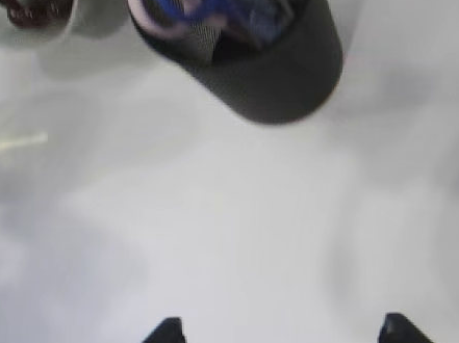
**Question:** Is the pen holder near 275,85 positioned less than 6 centimetres from the arm's fingertips? True or false?
**Answer:** False

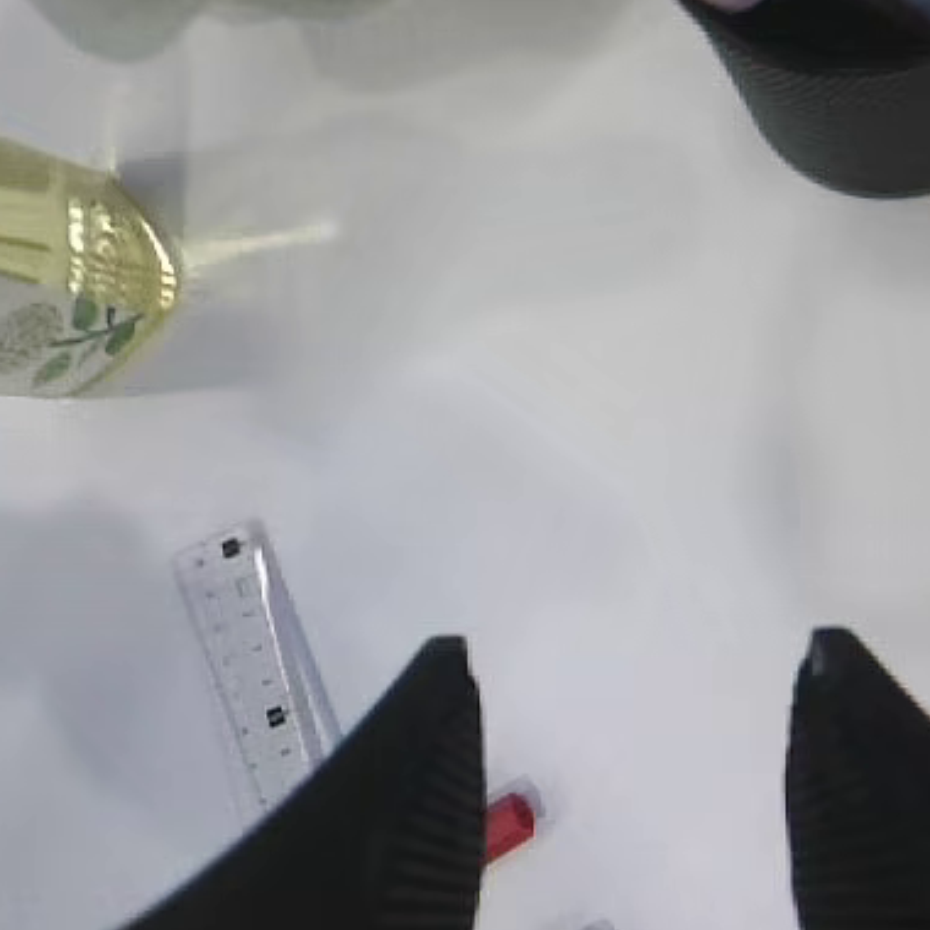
**Question:** Is the pen holder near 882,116 positioned less than 10 centimetres from the arm's fingertips? True or false?
**Answer:** False

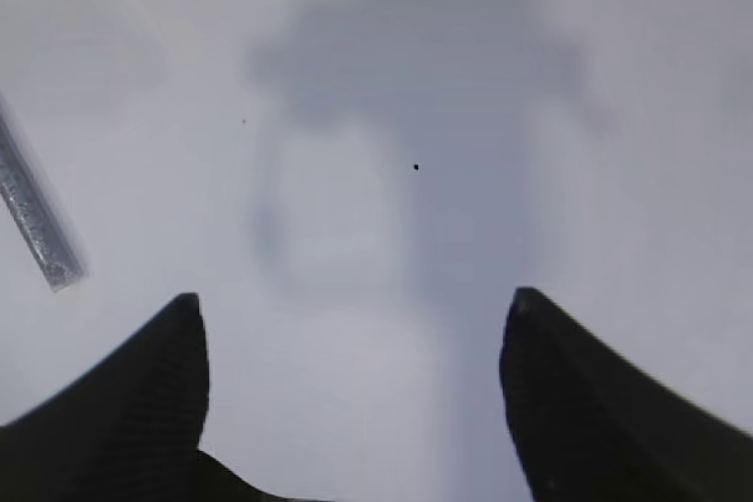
**Question:** Is the silver glue pen near 44,237 positioned less than 16 centimetres from the arm's fingertips? True or false?
**Answer:** False

